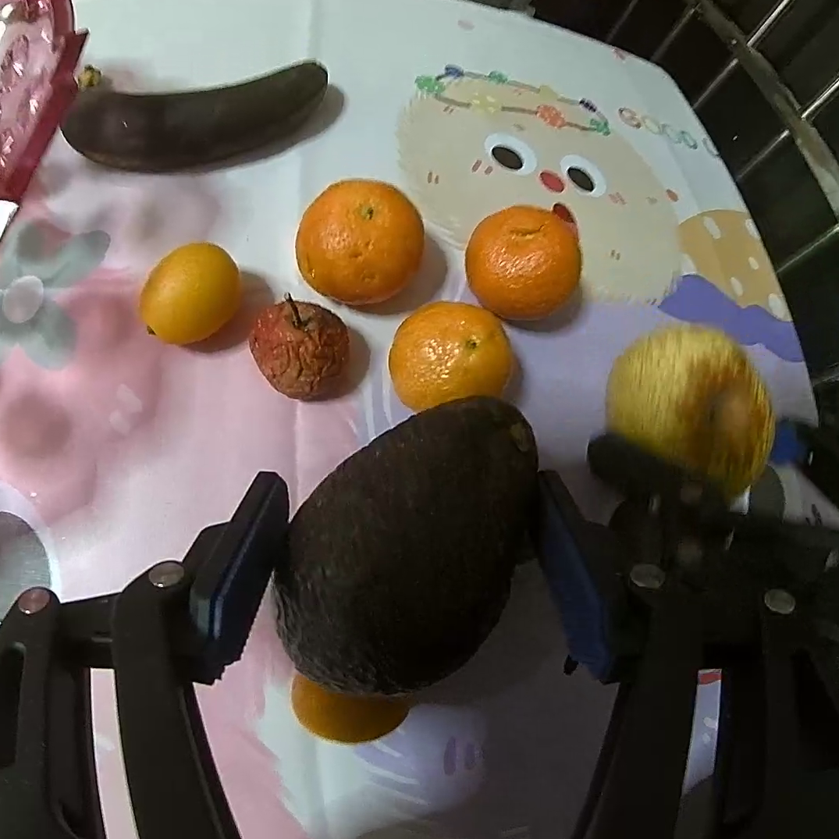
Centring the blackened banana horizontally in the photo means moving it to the right.
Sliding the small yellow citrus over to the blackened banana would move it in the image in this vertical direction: up.
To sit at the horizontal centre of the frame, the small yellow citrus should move right.
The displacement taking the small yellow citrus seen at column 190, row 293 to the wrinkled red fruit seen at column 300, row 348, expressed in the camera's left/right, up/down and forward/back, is 4 centimeters right, 2 centimeters down and 0 centimeters forward.
